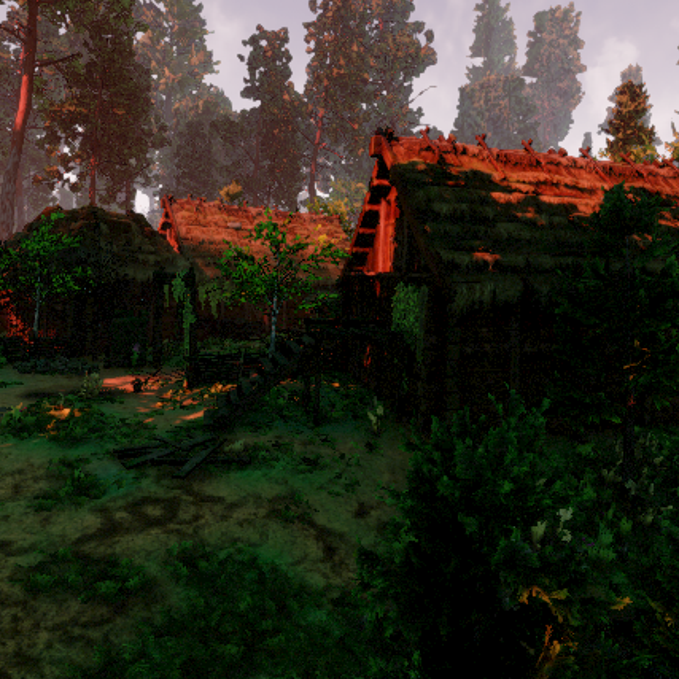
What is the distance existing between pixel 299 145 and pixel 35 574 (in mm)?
68632

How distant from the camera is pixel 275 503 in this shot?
30.0 ft

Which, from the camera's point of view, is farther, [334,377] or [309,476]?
[334,377]

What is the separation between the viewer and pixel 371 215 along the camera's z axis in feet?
55.0

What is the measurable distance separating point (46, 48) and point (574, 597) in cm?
8344

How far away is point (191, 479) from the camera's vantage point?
9626 mm

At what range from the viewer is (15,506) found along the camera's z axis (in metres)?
8.48

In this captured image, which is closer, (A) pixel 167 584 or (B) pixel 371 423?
(A) pixel 167 584

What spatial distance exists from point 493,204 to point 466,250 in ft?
8.45

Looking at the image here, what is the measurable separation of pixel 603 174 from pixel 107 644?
1719 cm

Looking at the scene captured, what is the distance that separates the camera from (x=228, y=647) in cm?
597

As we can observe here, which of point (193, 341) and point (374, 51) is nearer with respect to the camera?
point (193, 341)

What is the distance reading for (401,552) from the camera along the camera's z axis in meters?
8.48

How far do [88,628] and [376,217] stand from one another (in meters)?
13.6

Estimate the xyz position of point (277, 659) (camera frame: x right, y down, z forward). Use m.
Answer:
(-0.66, 3.39, 6.05)

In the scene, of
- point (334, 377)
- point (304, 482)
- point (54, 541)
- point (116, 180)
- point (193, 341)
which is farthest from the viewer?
point (116, 180)

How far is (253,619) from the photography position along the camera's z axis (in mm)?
6542

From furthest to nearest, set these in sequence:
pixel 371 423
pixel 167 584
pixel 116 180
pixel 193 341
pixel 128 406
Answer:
pixel 116 180 → pixel 193 341 → pixel 128 406 → pixel 371 423 → pixel 167 584

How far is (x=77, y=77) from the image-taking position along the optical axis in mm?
53537

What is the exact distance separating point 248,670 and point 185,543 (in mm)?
2332

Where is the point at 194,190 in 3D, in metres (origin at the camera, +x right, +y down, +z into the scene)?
(-20.30, -21.41, 69.88)

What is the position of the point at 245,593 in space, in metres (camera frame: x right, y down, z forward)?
(-1.17, 3.12, 6.92)

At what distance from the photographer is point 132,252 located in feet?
70.8
